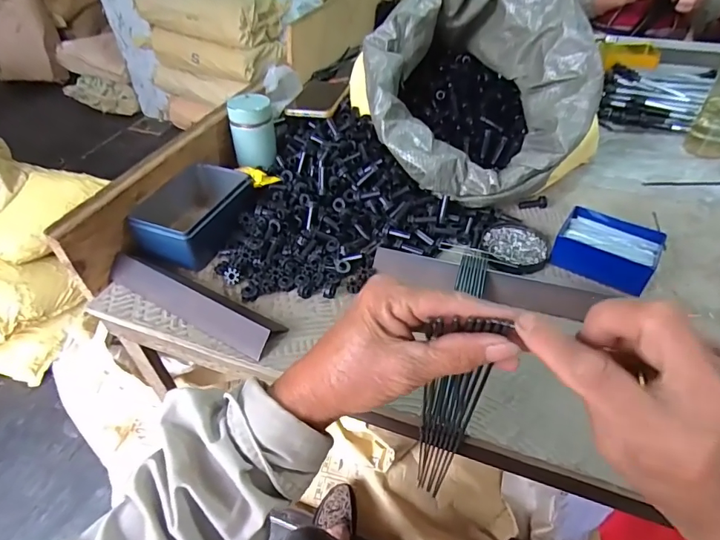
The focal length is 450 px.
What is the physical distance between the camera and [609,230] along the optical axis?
572 millimetres

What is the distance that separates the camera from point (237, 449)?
228 mm

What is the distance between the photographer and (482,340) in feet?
0.737

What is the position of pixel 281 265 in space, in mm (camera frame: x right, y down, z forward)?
(-98, -5, 557)

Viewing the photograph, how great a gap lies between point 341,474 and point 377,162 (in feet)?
2.505

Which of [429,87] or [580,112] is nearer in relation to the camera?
[580,112]

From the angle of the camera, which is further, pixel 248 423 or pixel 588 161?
pixel 588 161

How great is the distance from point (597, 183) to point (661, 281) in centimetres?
22.9

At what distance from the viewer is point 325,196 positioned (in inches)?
24.39

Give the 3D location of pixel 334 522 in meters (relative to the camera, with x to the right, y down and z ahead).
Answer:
(-0.053, 0.519, 0.917)

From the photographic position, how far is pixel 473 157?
714 millimetres

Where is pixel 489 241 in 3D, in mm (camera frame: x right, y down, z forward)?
(172, -38, 593)

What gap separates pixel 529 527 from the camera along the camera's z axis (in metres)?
0.998

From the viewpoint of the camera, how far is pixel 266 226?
1.941 ft

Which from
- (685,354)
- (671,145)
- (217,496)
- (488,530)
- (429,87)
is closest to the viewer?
(685,354)

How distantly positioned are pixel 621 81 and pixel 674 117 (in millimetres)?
120

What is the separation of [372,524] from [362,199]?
748mm

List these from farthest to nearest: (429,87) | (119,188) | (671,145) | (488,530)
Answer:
(488,530), (671,145), (429,87), (119,188)

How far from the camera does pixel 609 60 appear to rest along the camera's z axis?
1004 millimetres

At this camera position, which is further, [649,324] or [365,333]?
[365,333]

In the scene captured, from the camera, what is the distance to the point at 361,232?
607 mm

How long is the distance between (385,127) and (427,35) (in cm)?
19.2

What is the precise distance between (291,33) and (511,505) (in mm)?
1113
